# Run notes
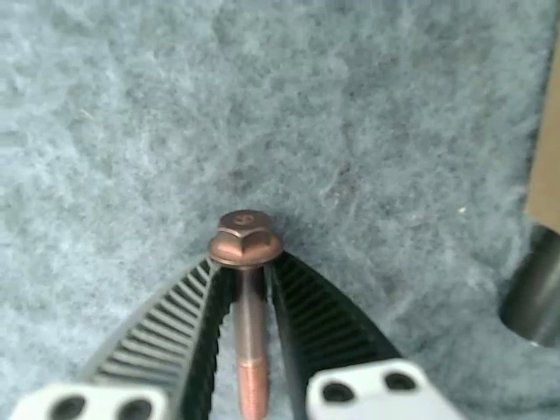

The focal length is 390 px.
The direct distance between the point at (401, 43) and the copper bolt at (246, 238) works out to 6 cm.
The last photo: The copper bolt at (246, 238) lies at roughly 10 cm from the camera.
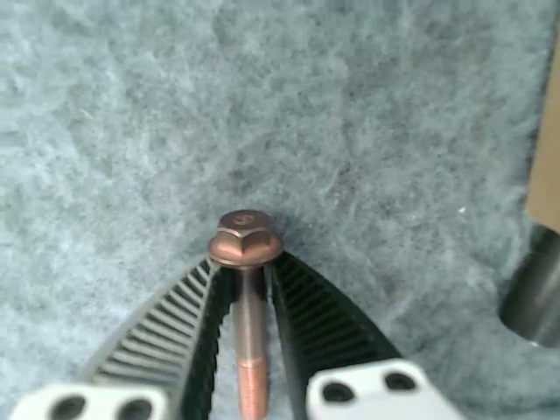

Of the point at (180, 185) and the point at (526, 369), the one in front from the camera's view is the point at (180, 185).
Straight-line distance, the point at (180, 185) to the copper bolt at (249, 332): 5 cm.
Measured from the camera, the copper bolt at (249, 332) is 12 cm away.
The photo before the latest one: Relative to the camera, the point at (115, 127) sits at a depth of 11 cm.
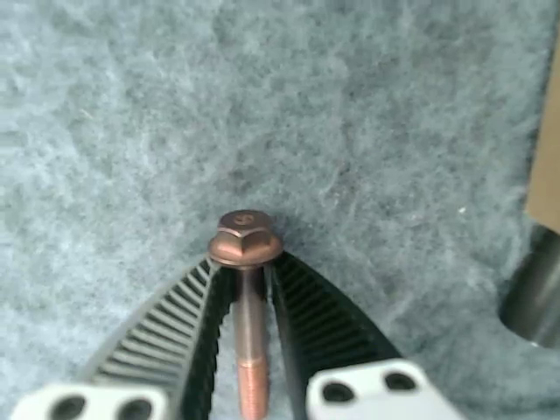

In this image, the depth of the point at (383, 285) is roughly 12 cm.
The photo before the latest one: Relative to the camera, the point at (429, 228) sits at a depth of 12 cm.
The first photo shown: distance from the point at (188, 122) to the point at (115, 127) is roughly 2 cm
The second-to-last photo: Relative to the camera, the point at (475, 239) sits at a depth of 12 cm.
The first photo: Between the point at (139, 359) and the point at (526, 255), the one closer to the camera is the point at (139, 359).
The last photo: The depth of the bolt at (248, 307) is 11 cm.
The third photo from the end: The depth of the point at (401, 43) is 10 cm.
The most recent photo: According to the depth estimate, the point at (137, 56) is 10 cm from the camera.
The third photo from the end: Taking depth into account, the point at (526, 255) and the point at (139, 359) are 11 cm apart.
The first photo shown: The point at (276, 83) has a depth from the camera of 11 cm.
